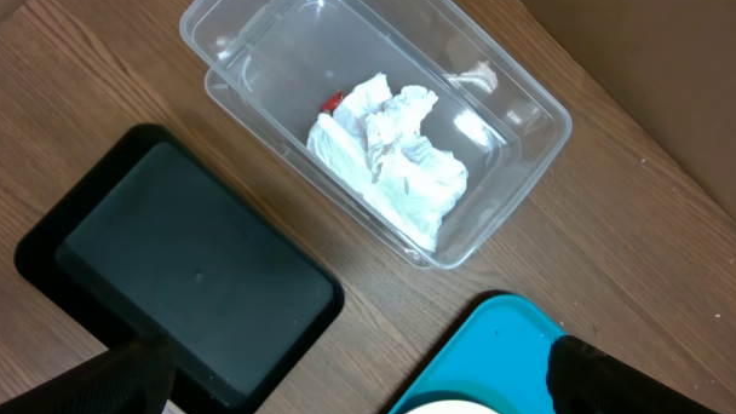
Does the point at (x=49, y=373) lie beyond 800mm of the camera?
No

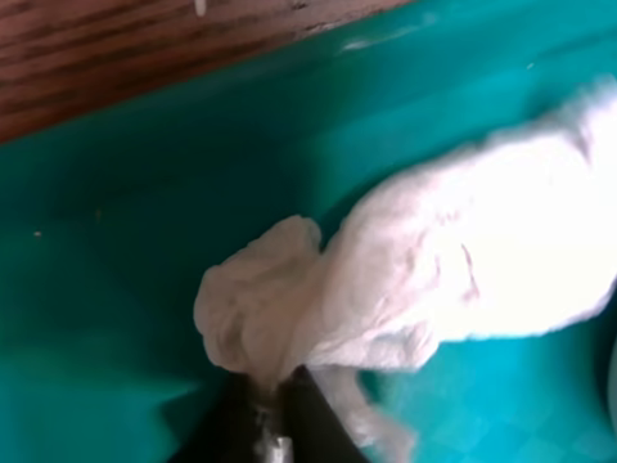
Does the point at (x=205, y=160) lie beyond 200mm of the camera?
No

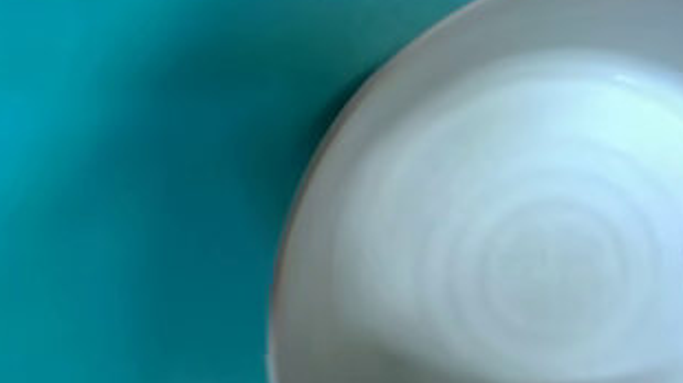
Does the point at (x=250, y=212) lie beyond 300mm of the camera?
No

